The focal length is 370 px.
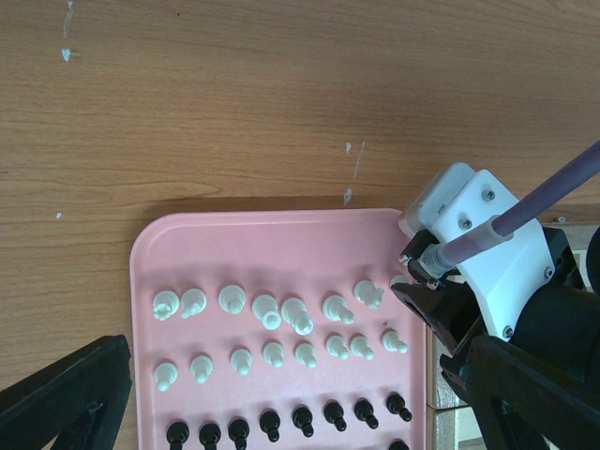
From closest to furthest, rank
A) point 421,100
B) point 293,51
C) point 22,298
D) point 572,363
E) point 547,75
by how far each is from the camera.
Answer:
1. point 572,363
2. point 22,298
3. point 293,51
4. point 421,100
5. point 547,75

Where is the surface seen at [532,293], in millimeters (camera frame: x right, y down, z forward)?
(118, 33, 181)

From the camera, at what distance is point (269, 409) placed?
28.0cm

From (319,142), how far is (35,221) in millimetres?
206

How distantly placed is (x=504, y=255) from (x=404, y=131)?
0.514ft

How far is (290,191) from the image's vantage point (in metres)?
0.28

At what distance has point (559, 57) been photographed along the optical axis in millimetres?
332

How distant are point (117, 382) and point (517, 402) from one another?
0.297 feet

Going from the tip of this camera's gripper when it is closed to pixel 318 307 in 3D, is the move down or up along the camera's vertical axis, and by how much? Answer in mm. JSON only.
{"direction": "down", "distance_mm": 28}

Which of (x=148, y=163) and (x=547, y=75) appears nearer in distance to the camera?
(x=148, y=163)

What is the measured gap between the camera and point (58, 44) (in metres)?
0.24

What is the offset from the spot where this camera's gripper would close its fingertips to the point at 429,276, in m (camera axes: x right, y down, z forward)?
(0.064, -0.011, 0.081)

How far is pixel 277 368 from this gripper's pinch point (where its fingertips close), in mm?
200

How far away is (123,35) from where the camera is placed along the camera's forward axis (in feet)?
0.82

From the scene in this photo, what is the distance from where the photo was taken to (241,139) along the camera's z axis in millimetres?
270

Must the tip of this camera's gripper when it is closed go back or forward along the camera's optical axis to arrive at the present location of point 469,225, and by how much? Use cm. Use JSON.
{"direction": "forward", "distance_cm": 7.2}

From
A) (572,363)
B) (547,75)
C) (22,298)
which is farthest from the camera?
(547,75)

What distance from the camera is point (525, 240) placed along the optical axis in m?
0.18

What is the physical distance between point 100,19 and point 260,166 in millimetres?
145

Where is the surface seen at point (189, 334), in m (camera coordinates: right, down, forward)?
(-0.077, 0.077, 0.264)

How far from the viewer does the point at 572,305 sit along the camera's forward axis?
0.17m

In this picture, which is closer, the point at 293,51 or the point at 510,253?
the point at 510,253

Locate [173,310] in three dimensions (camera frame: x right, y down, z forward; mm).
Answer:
(-86, 59, 256)

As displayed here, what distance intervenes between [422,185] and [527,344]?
0.16 metres

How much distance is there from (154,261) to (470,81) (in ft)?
0.97

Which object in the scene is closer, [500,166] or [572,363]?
[572,363]

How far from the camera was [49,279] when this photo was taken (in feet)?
0.80
